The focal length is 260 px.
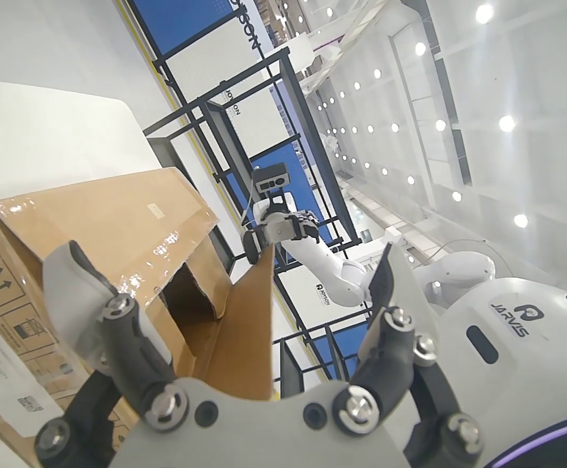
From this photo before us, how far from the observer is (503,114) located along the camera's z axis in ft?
13.59

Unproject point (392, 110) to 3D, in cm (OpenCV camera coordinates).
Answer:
(248.0, -280.0, 591.1)

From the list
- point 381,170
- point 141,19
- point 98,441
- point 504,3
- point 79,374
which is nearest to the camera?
point 98,441

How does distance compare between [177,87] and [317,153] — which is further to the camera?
[177,87]

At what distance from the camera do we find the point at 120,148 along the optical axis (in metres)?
0.54

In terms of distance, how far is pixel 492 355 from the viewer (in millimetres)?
371

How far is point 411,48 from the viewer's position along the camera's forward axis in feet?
15.83

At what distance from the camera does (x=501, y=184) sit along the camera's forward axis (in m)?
4.72

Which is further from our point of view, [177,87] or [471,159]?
[471,159]

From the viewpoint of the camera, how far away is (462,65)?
4282 millimetres

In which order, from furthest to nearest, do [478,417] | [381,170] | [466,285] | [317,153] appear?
[381,170] → [317,153] → [466,285] → [478,417]

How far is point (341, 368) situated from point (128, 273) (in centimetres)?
174.4

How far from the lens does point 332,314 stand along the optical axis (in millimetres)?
3731

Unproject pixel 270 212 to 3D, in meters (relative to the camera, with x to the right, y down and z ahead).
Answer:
(-0.027, -0.045, 0.538)

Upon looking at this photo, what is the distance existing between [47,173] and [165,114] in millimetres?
2468

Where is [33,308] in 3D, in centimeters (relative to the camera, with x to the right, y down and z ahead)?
(-16.1, 4.8, 14.4)

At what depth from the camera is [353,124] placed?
20.929ft

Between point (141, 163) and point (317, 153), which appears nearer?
point (141, 163)

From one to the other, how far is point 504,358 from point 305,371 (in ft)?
5.82

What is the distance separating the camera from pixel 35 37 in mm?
1139

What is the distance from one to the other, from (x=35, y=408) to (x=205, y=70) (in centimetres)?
318.1

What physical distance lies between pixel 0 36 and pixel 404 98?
6278 millimetres

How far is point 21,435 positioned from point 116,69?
2.46 m
